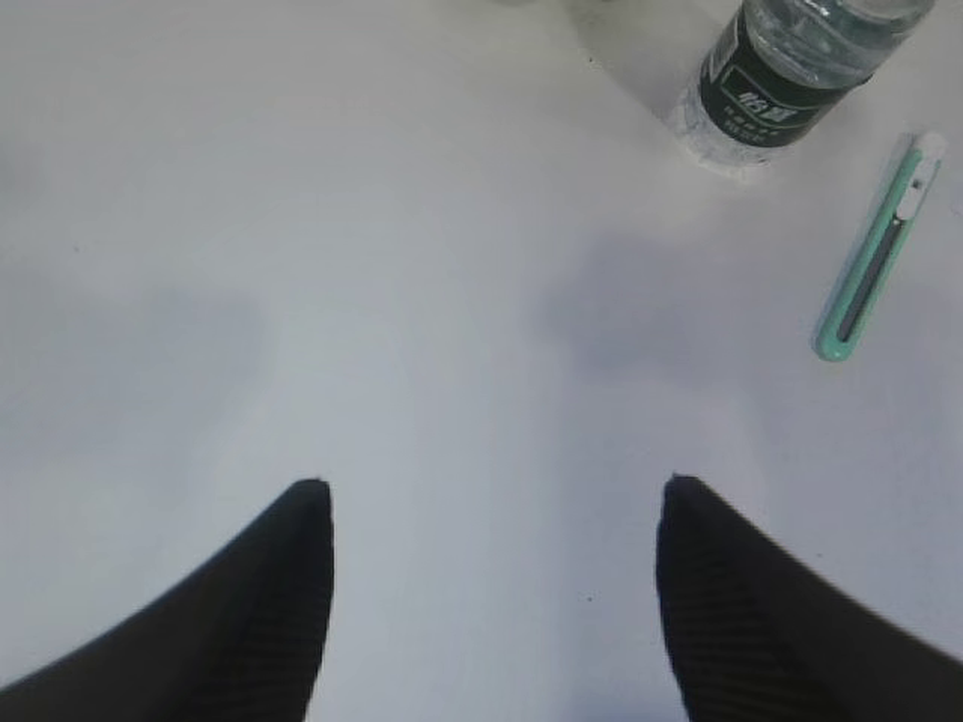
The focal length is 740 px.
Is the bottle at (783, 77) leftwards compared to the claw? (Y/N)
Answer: N.
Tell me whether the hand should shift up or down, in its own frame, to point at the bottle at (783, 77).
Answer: up
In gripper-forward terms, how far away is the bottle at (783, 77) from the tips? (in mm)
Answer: 209
